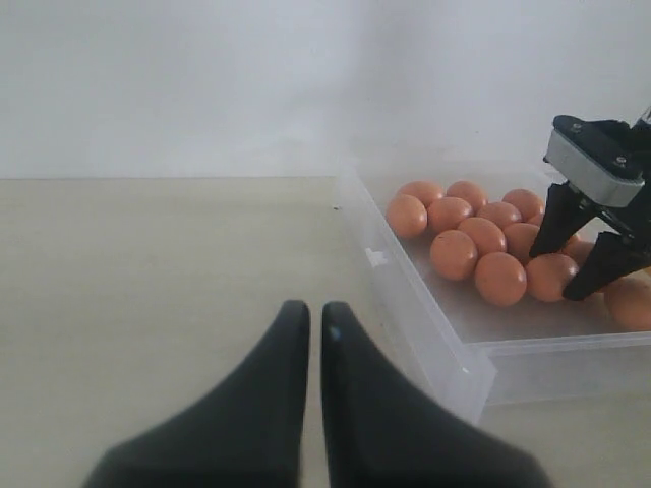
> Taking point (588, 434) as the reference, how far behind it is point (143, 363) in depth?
around 51mm
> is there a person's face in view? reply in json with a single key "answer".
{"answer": "no"}
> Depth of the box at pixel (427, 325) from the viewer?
around 339mm
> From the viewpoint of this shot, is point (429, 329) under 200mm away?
nope
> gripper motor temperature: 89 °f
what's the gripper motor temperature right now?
the gripper motor is at 89 °f.
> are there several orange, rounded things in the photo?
yes, there are a bunch of them on the right side.
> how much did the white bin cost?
i can't tell what it cost from a photo.
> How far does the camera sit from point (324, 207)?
around 603mm
